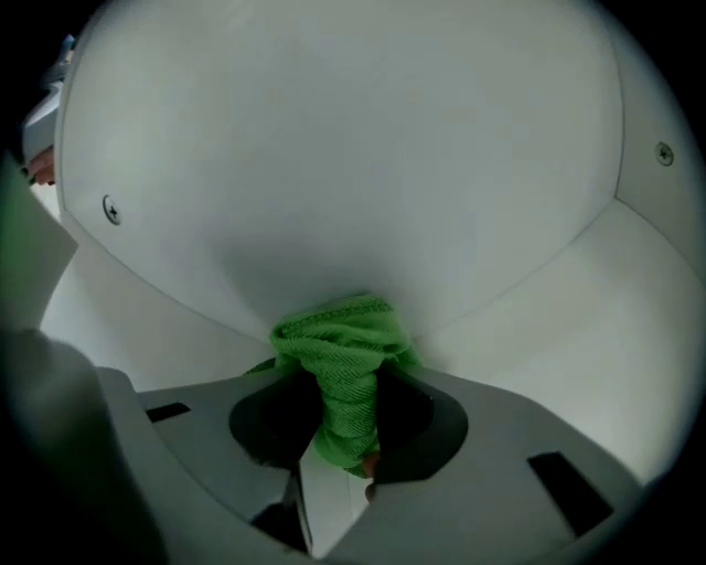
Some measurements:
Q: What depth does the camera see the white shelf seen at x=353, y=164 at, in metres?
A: 0.051 metres
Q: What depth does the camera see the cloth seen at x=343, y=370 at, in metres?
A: 0.078 metres
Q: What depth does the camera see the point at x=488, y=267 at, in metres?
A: 0.084 metres
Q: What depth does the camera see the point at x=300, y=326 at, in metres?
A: 0.083 metres
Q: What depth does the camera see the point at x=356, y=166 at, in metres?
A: 0.051 metres
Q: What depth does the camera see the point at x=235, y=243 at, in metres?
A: 0.064 metres
